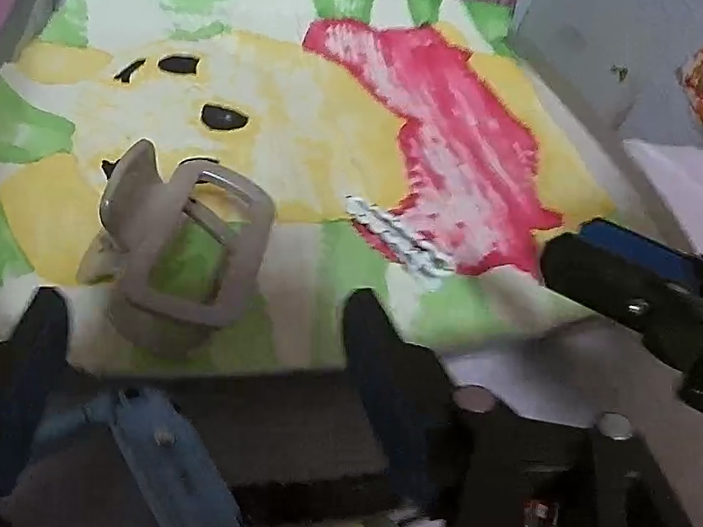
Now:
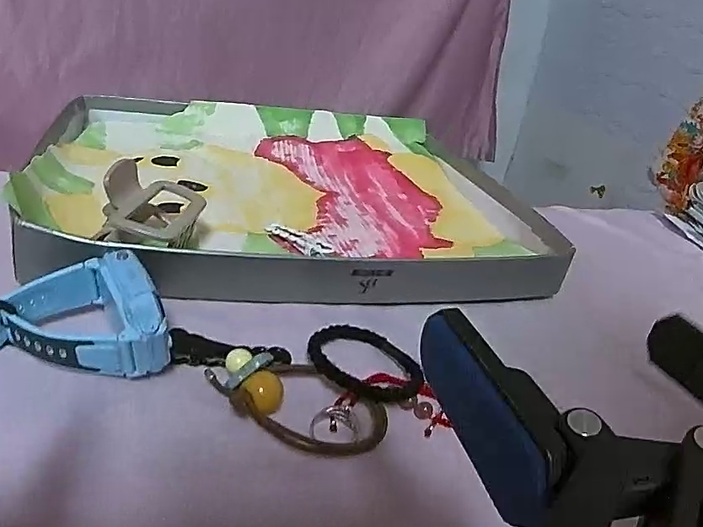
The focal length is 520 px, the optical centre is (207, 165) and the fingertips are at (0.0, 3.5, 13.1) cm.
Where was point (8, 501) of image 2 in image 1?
out of view
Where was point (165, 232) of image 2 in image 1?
[215, 310]
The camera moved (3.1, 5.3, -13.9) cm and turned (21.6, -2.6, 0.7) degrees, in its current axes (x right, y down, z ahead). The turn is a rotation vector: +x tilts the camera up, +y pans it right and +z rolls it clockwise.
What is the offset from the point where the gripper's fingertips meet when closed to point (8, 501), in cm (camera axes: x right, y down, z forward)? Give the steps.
Match in image 1: out of view, so can't triangulate
Depth by eye ~ 13.6 cm
Right of the camera ~ -6.6 cm
Down from the camera ~ 11.1 cm
Offset = (right, down, depth) - fingertips = (-6.6, 11.1, 13.6) - (0.0, 3.5, 13.1) = (-6.6, 7.6, 0.5) cm
Between the fingers? no
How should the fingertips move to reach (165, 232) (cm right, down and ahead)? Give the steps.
Match in image 1: (215, 310)
Lens distortion: small
Without the rotation = (215, 310) rotated by (-21.6, 2.6, -0.7) degrees = (247, 560)
Parallax in y = 560 - 232 = 328 px
Pixels from centre = 560 - 165 = 395 px
Depth = (focal length * move down - pixels from centre * move ahead) / parallax = (520 * 5.3 - 395 * (-13.9)) / 328 = (2756 - (-5490.5)) / 328 = 8246.5 / 328 = 25.1 cm
Right of the camera = (x - centre x) * depth / focal length = (165 - 207) * 25.1 / 520 = -2.0 cm
Down from the camera = (y - centre y) * depth / focal length = (232 - 165) * 25.1 / 520 = 3.2 cm
Offset = (right, down, depth) - fingertips = (-2.0, 3.2, 25.1) - (0.0, 3.5, 13.1) = (-2.0, -0.3, 12.0) cm
Between the fingers? no
